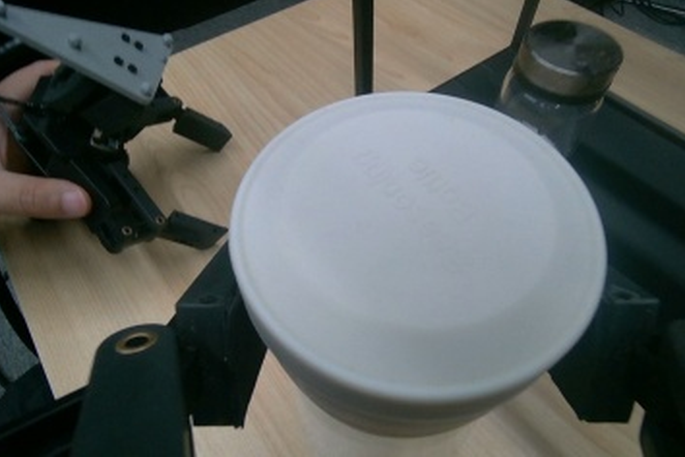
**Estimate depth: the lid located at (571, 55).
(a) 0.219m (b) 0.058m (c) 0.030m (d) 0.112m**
(a)

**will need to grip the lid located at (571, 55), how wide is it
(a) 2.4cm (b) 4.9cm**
(b)

